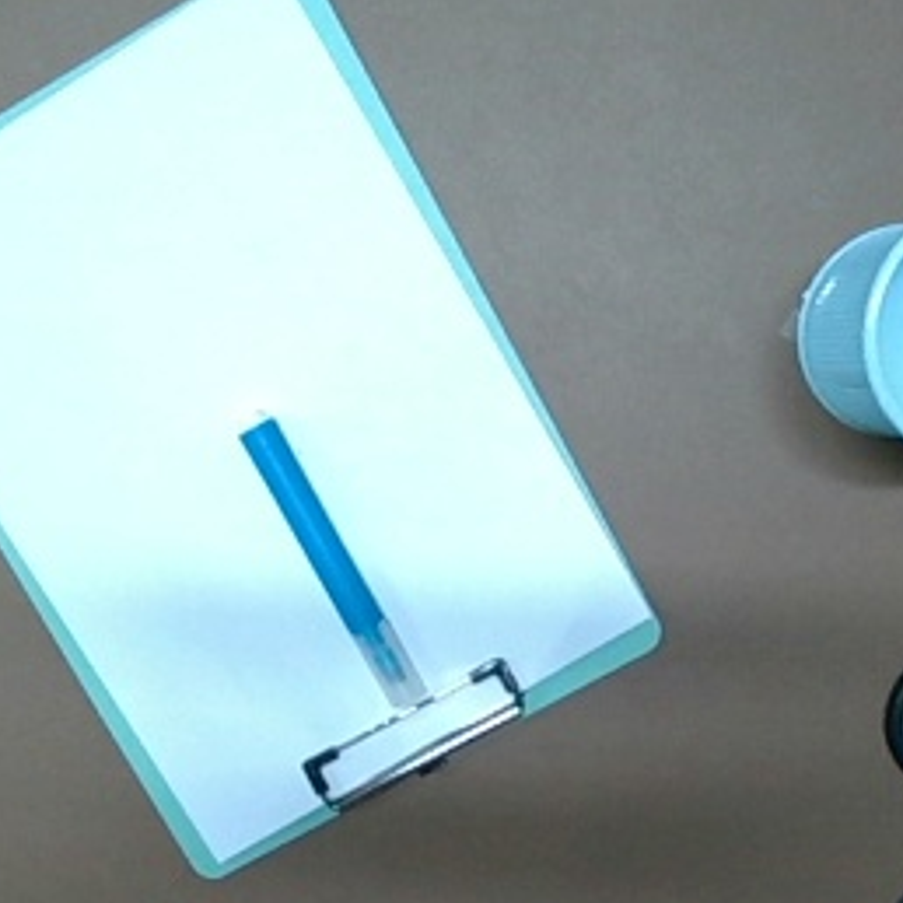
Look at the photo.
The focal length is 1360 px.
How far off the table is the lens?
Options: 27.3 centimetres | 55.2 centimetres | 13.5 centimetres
55.2 centimetres
